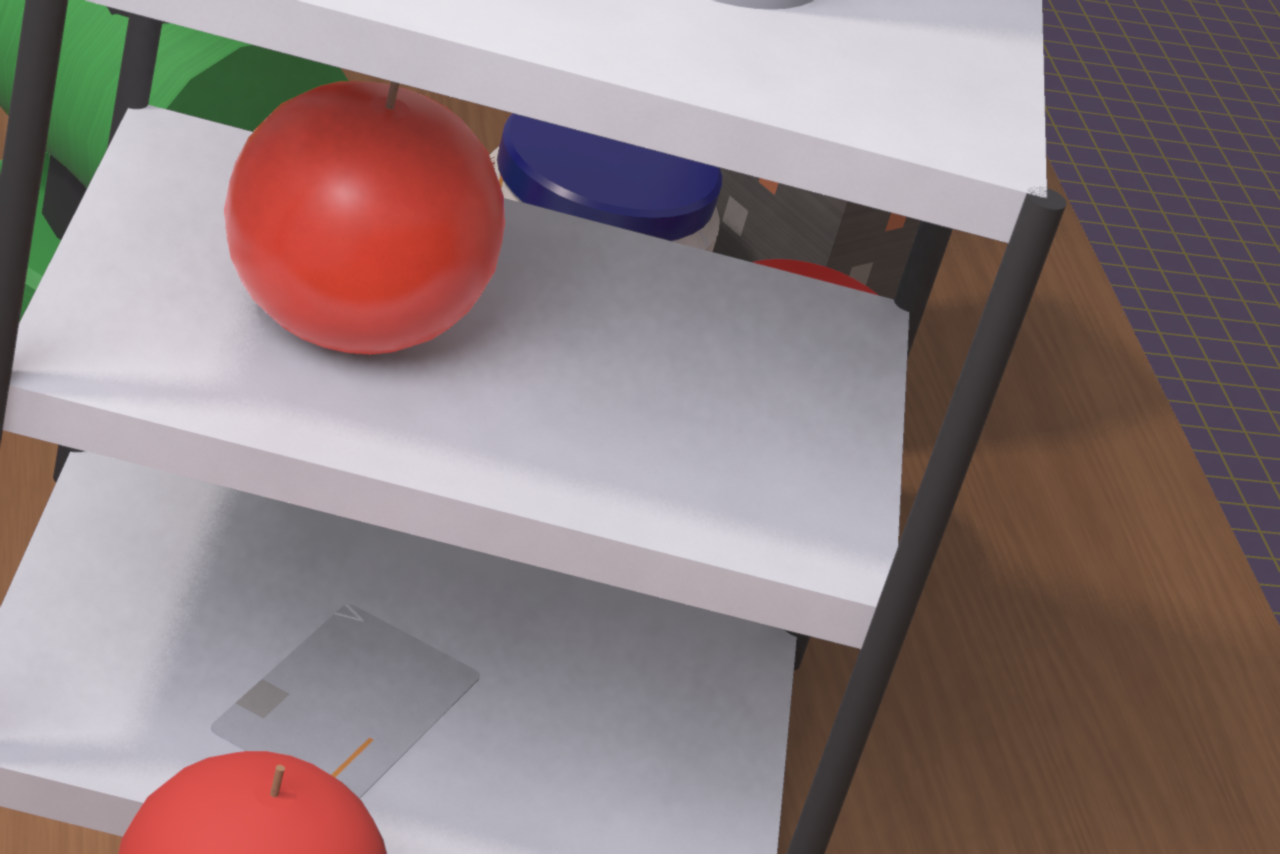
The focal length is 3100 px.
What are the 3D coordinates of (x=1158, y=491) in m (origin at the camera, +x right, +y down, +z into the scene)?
(0.211, 0.026, 1.259)

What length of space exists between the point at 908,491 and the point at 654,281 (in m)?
0.253

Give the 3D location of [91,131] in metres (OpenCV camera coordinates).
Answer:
(-0.195, -0.105, 1.099)

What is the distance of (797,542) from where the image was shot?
2.944ft

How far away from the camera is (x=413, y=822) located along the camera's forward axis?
0.971 meters

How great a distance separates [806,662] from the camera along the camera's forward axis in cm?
111.1

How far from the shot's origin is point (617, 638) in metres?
1.071

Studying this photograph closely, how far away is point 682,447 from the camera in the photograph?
3.027 feet

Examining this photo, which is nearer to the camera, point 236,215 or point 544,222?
point 236,215

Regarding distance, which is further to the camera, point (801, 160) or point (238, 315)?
point (238, 315)

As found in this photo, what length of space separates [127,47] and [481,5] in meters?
0.217

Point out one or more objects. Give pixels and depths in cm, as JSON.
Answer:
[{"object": "card", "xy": [348, 699], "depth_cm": 101.0}]

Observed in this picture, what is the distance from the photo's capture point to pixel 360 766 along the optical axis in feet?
3.231

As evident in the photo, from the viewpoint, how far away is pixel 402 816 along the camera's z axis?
972mm

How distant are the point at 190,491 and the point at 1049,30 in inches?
88.68

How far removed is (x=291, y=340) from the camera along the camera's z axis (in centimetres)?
91.9

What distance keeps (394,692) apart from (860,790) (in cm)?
16.6

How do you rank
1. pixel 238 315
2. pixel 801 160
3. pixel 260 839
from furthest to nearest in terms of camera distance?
pixel 238 315 > pixel 260 839 > pixel 801 160
